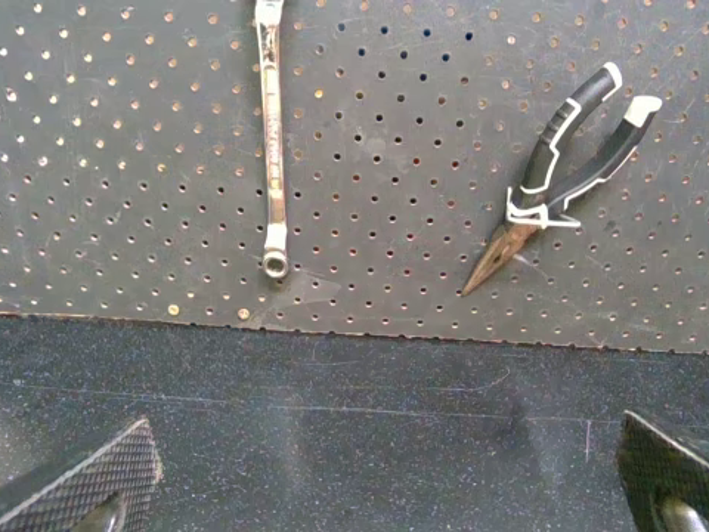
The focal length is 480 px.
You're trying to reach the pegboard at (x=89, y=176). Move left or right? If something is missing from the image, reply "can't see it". left
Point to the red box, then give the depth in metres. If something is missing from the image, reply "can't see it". can't see it
